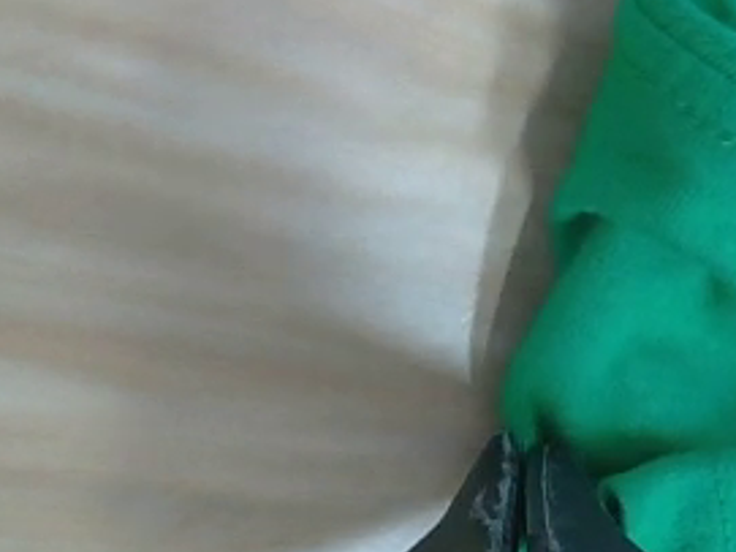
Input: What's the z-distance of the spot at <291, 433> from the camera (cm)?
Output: Approximately 13.8 cm.
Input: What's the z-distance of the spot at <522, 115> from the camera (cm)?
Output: Approximately 13.8 cm.
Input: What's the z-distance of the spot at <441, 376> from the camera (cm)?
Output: Approximately 14.4 cm.
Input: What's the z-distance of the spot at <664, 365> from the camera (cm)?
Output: Approximately 14.4 cm.
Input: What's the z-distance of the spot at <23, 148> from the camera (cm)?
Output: Approximately 11.9 cm.
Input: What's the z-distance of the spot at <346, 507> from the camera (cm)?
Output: Approximately 14.3 cm.
